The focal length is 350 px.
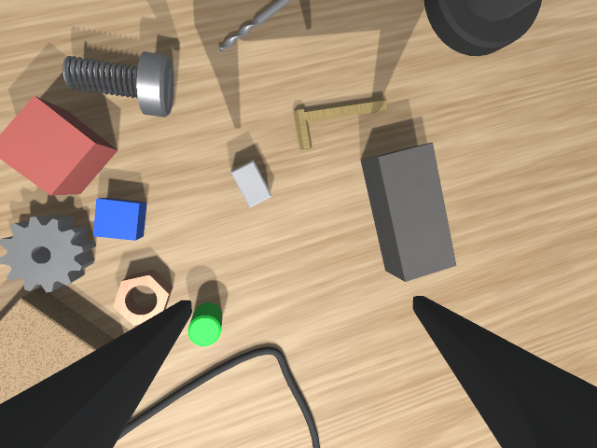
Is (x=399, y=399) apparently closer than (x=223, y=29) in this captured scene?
No

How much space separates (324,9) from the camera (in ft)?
0.85

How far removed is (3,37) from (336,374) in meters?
0.34

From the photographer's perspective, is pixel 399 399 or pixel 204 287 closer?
pixel 204 287

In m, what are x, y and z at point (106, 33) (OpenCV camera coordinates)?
(-0.129, -0.128, 0.236)

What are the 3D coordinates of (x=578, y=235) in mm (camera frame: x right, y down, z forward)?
(254, 11, 317)

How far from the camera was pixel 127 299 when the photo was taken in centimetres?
24.4

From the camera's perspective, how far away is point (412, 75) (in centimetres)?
27.5

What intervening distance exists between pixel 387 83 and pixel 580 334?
29.5 cm

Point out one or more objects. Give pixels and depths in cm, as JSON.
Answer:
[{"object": "bolt", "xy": [124, 80], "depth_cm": 21.7}, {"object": "nut", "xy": [134, 308], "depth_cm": 24.8}, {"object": "cylinder", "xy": [205, 324], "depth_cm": 23.7}, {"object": "hex key", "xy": [332, 113], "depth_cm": 25.9}, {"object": "block", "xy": [119, 218], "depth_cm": 23.0}]

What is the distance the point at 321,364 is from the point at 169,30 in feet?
0.90

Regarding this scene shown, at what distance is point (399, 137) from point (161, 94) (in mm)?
177

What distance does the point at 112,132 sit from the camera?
9.54 inches

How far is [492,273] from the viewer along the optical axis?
306 millimetres

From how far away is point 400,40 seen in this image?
271 millimetres

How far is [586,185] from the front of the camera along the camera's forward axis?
0.31m

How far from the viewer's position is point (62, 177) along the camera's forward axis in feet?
0.67

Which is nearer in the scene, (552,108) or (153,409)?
(153,409)
